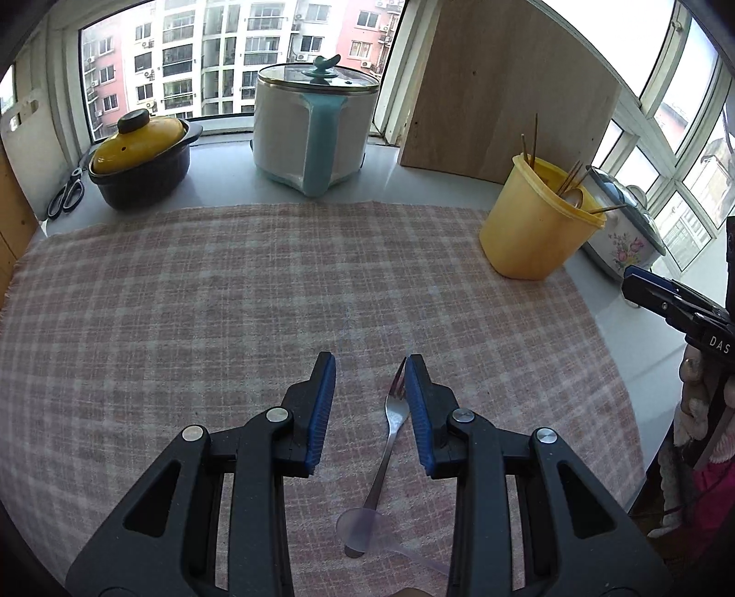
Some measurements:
Compared with the spot at pixel (202, 431), is the spot at pixel (266, 149) closer to the camera?
=> nope
Compared with the spot at pixel (337, 202), is the spot at pixel (214, 274) closer to the camera?
=> yep
Compared with the spot at pixel (166, 322), is the spot at pixel (503, 352) closer to the camera?
=> nope
Estimate how far from the lens the spot at pixel (319, 232) is. In centimeters, please. Just the number.
=> 32.4
What distance is there between the spot at pixel (319, 232) and the spot at pixel (266, 149)? In centimeters, please. Just the number.
=> 14.1
